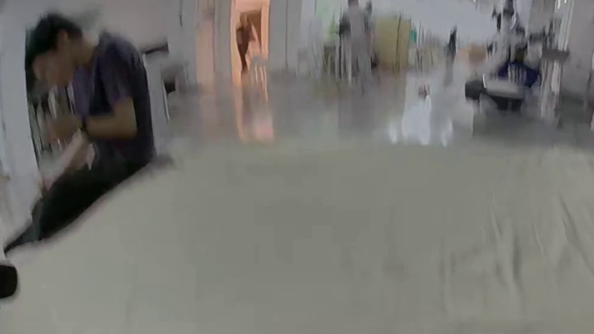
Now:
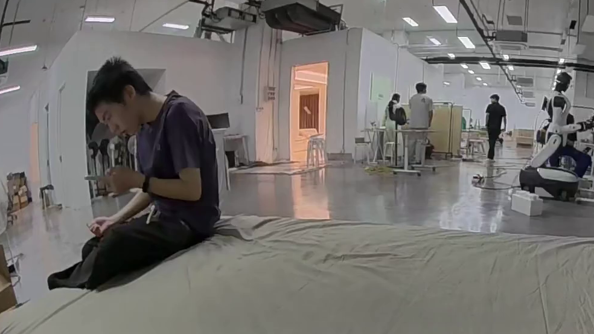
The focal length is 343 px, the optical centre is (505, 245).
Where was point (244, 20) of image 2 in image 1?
out of view
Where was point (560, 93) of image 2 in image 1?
[510, 4]
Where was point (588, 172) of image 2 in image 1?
[536, 85]
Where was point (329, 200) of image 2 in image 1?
[272, 119]
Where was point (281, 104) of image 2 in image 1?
[222, 23]
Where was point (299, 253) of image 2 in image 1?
[227, 173]
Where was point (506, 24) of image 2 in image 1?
out of view
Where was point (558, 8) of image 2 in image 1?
out of view
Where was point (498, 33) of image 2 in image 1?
out of view
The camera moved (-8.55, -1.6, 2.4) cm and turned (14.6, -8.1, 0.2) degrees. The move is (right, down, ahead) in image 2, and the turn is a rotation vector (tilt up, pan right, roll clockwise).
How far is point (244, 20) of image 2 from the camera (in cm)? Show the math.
Match in image 1: out of view, so can't triangulate
Estimated depth ≈ 473.3 cm
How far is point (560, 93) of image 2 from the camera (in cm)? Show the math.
Match in image 1: (510, 4)
Lens distortion: too large to triangulate
Estimated depth ≈ 380.3 cm
